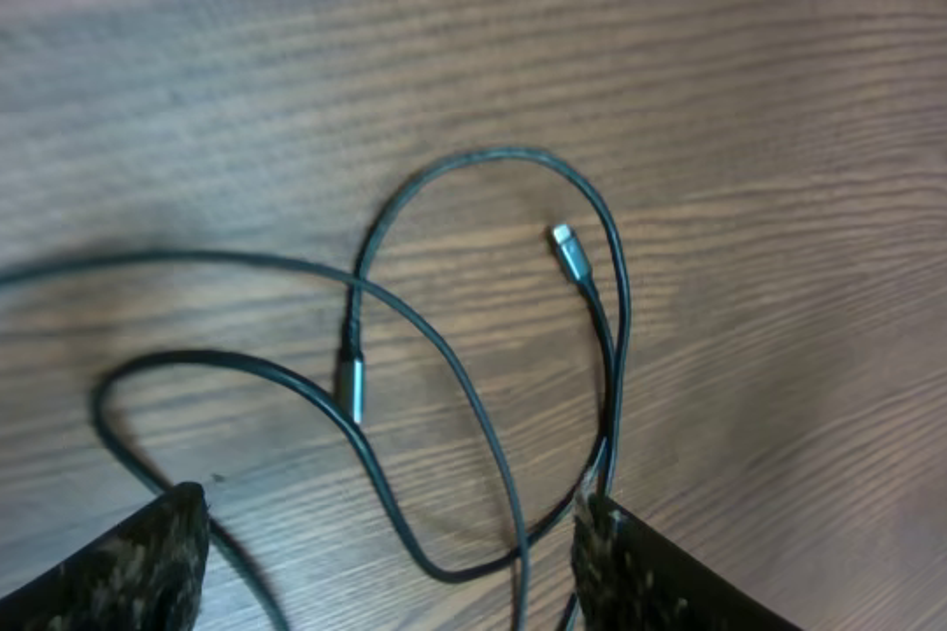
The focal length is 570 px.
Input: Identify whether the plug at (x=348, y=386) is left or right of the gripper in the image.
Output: left
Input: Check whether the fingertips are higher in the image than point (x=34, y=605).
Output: yes
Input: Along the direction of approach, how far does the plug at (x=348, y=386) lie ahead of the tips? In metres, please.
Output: 0.12 meters
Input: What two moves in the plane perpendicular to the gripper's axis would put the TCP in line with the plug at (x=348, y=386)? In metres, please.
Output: left 0.02 meters and down 0.05 meters
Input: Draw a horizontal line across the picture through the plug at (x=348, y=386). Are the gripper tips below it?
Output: yes
